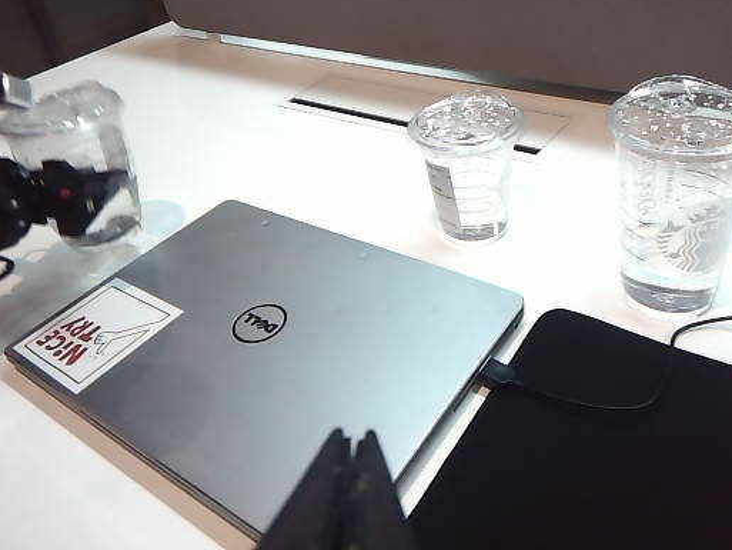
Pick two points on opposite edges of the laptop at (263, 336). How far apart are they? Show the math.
Physical span ≈ 23.8 cm
Endpoints: (149, 489), (340, 234)
Span in the image = √((340 - 149)² + (489 - 234)²) = 319 px
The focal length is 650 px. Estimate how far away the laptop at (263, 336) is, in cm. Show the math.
Depth = focal length · physical span / span in the image = 650 · 23.8 / 319 = 48.5 cm
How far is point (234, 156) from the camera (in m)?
0.755
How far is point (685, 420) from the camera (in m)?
0.386
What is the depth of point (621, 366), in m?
0.425
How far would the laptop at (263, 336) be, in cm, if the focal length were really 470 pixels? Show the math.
Depth = focal length · physical span / span in the image = 470 · 23.8 / 319 = 35.1 cm
